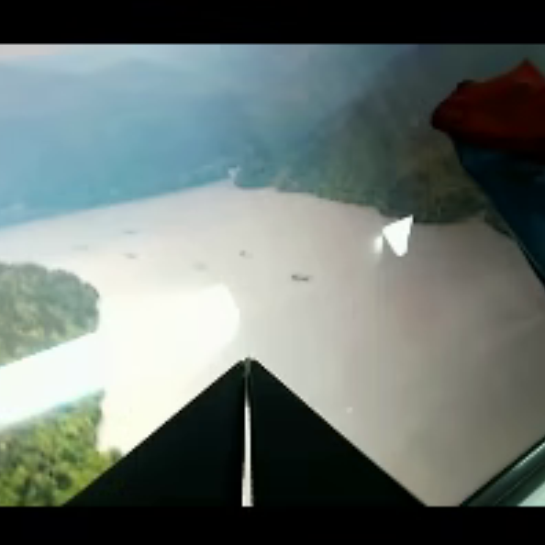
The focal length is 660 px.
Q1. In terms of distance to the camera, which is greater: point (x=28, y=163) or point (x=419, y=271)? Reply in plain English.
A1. Looks like point (x=419, y=271).

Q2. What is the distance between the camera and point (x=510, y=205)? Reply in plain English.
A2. About 798mm.

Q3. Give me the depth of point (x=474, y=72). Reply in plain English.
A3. That's 888mm.

